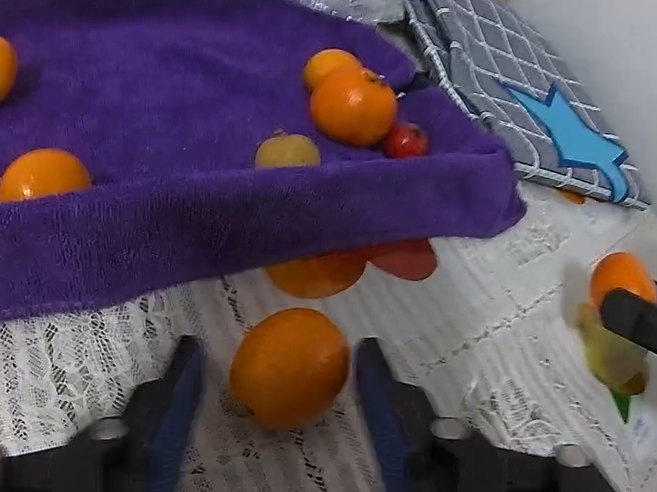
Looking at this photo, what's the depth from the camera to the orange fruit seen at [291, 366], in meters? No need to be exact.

0.11 meters

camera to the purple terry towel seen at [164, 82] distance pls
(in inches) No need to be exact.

8 inches

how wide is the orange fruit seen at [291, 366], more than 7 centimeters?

no

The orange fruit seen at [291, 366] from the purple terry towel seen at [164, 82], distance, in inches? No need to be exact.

7 inches

